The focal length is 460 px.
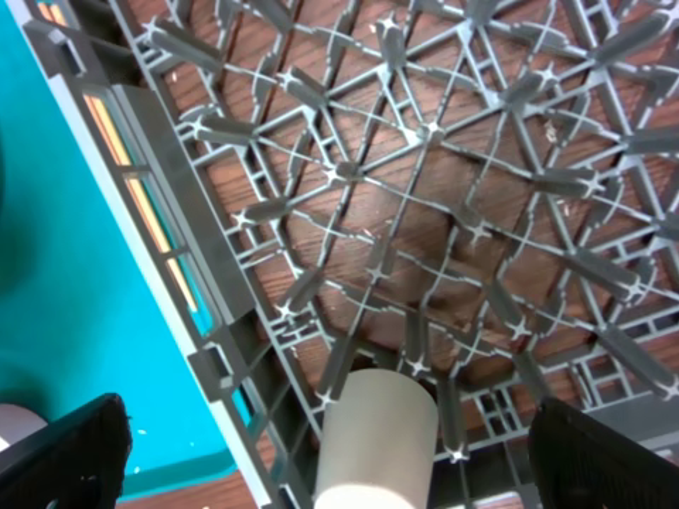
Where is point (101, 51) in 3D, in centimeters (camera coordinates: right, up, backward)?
(-14.6, 12.4, -27.4)

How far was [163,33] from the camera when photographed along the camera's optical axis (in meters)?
0.230

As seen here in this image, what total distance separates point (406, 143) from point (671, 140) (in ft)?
0.458

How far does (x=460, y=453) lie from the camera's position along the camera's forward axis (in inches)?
9.32

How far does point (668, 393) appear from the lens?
8.76 inches

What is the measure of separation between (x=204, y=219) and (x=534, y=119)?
0.217 meters

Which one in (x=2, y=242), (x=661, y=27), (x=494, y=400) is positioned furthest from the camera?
(x=2, y=242)

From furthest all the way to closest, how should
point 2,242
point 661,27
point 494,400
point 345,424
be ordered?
point 2,242
point 494,400
point 345,424
point 661,27

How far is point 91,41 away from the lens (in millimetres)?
265

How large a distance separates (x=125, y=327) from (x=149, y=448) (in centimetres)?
10.7

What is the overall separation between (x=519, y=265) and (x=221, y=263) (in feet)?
0.636

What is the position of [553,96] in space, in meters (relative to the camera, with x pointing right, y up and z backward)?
(0.128, 0.094, -0.276)

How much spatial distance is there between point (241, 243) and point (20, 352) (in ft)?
0.751

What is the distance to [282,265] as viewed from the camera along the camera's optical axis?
323 millimetres

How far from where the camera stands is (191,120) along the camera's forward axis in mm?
297

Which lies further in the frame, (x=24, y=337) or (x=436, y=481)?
(x=24, y=337)

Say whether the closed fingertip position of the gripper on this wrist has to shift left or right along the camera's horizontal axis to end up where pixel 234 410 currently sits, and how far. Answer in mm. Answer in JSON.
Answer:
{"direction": "left", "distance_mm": 55}

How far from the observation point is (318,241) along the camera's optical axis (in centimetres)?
31.7

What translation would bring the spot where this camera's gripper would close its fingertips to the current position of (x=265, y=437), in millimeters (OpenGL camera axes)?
(-53, -104, -251)

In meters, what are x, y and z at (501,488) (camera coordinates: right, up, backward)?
(0.097, -0.140, -0.277)

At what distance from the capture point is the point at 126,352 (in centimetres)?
36.4

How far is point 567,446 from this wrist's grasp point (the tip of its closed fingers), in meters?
0.045

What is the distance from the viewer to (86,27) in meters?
0.270

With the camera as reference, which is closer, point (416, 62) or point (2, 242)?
point (416, 62)

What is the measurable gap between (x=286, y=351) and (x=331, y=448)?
83mm

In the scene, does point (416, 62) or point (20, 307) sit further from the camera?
point (20, 307)

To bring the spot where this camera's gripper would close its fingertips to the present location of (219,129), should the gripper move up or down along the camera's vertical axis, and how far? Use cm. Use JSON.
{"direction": "up", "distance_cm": 10.2}
